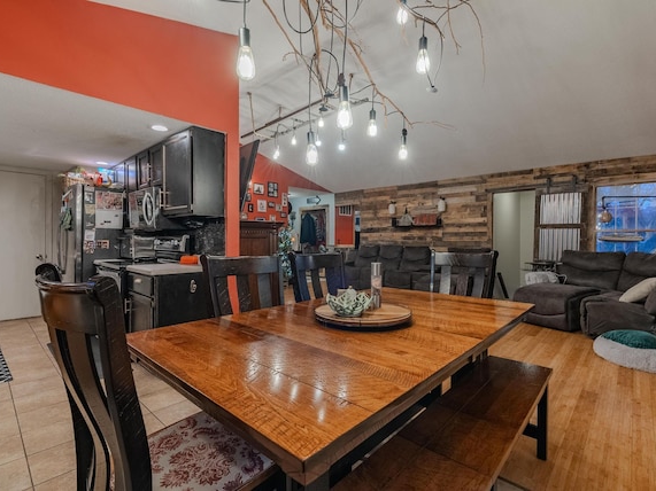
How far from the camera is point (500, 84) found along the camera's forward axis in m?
3.98

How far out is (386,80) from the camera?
4345mm

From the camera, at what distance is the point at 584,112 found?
4.11 meters

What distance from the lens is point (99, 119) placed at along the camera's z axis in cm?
288

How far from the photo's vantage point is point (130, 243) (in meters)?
4.23

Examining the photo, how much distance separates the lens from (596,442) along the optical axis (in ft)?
6.08

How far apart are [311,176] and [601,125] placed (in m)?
5.44

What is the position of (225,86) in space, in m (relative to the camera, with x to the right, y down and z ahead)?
(-0.99, -1.54, 3.23)

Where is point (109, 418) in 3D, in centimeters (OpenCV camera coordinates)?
(-47, 38, 73)

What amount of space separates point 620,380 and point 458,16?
3.58 meters

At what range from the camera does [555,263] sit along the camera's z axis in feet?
17.4

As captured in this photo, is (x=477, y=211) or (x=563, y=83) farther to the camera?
(x=477, y=211)

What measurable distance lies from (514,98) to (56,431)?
17.7 feet

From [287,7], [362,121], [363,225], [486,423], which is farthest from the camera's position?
[363,225]

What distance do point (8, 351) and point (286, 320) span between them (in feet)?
12.1

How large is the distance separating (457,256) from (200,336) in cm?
172

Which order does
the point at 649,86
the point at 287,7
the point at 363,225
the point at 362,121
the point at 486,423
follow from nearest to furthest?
the point at 486,423, the point at 287,7, the point at 649,86, the point at 362,121, the point at 363,225

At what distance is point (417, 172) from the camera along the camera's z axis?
664cm

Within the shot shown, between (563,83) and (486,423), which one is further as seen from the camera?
(563,83)

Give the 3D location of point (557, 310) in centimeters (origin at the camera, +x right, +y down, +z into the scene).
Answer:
(282, 80, 402)

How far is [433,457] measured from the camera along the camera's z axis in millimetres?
1029

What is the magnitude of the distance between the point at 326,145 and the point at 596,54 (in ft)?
13.9

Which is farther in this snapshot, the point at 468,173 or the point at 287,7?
the point at 468,173
